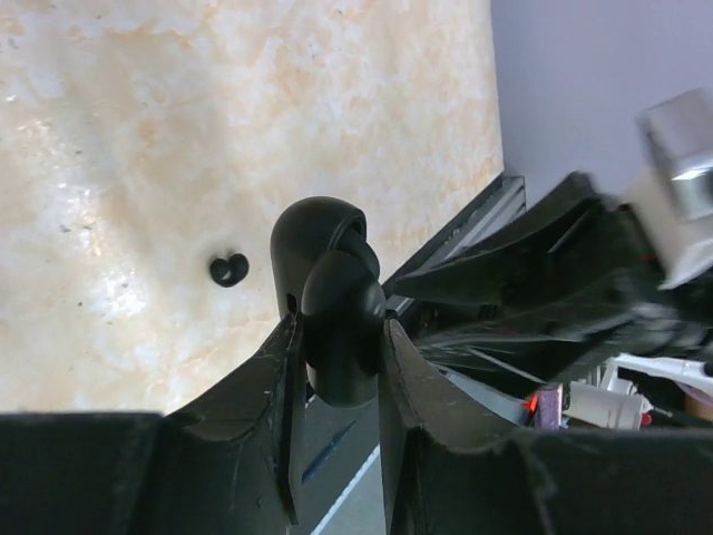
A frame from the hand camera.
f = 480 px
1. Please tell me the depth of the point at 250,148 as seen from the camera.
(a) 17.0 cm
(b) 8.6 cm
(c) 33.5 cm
c
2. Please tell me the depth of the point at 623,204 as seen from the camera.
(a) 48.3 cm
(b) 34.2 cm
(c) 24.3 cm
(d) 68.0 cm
c
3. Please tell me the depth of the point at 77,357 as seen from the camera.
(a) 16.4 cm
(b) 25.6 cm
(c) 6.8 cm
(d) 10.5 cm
b
